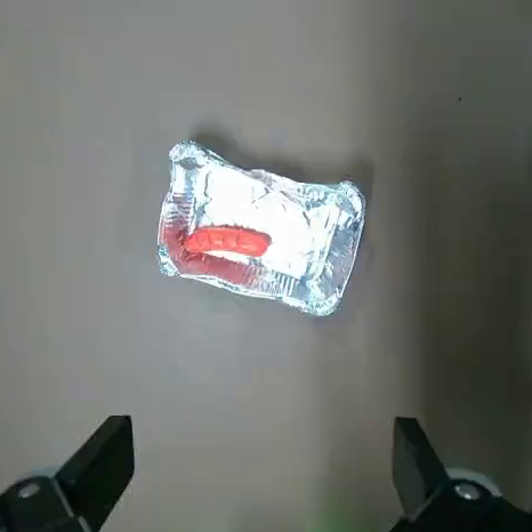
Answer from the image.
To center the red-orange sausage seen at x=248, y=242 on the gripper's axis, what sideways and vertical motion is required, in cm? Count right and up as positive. (-4.8, 4.8)
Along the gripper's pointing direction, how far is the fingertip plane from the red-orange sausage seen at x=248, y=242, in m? 0.382
